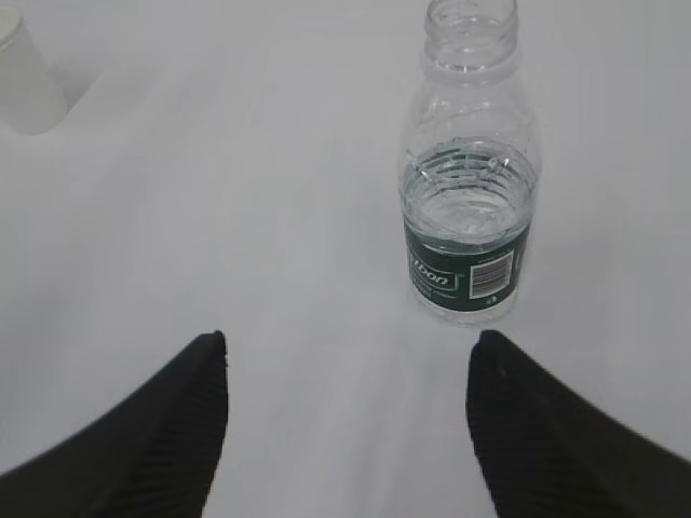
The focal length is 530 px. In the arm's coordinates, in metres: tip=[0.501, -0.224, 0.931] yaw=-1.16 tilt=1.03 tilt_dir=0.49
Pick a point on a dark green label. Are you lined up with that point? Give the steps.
Dark green label: at (461, 283)
Where the gripper would land if lowered vertically: (384, 478)
Offset right in the picture ≈ 0.044 m
Offset up in the picture ≈ 0.073 m
Picture right, in the arm's axes = (cos(yaw), sin(yaw)) = (cos(-1.16), sin(-1.16)) = (0.399, -0.917)
Picture up, in the arm's axes = (-sin(yaw), cos(yaw)) = (0.917, 0.399)
Move = offset right * picture right + offset up * picture up = 0.044 * (0.399, -0.917) + 0.073 * (0.917, 0.399) = (0.084, -0.011) m
Target = tip + move = (0.501, -0.224) + (0.084, -0.011) = (0.585, -0.235) m
Distance to move = sqrt(0.084^2 + (-0.011)^2) = 0.085 m
Lined up (within 0.02 m)? 0.085 >= 0.02, so no
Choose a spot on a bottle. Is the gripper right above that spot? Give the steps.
Bottle: at (471, 164)
Where the gripper would land if lowered vertically: (384, 478)
Offset right in the picture ≈ 0.046 m
Offset up in the picture ≈ 0.091 m
Picture right, in the arm's axes = (cos(yaw), sin(yaw)) = (cos(-1.16), sin(-1.16)) = (0.399, -0.917)
Picture up, in the arm's axes = (-sin(yaw), cos(yaw)) = (0.917, 0.399)
Move = offset right * picture right + offset up * picture up = 0.046 * (0.399, -0.917) + 0.091 * (0.917, 0.399) = (0.102, -0.006) m
Target = tip + move = (0.501, -0.224) + (0.102, -0.006) = (0.603, -0.230) m
Distance to move = sqrt(0.102^2 + (-0.006)^2) = 0.102 m
Lined up (within 0.02 m)? 0.102 >= 0.02, so no
